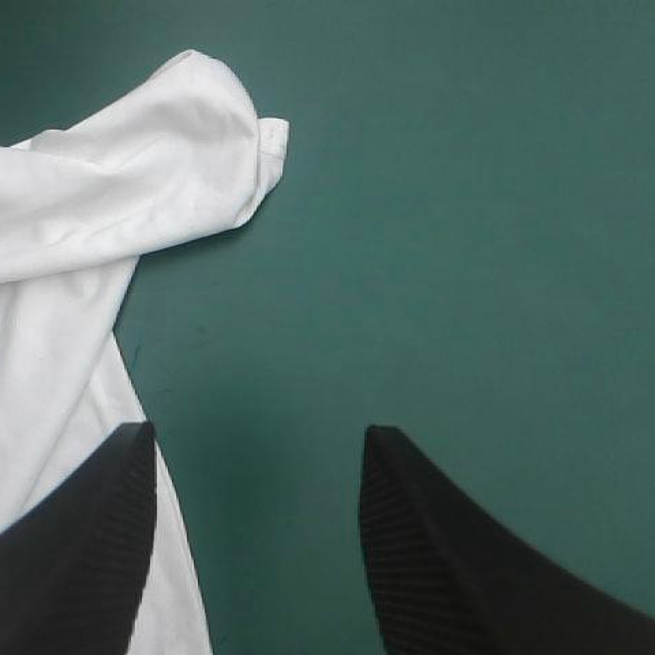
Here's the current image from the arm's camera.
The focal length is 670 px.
Operator: Relative to my fingertips, how far to the side is the shirt near (213, 135)?
Robot: Left by 2.4 centimeters
Operator: Report the distance the shirt near (213, 135) lies ahead of the fingertips along the gripper's heading.
Robot: Approx. 28.0 centimeters
Operator: need the TCP aimed at the shirt near (213, 135), camera frame up or down?
Robot: Up
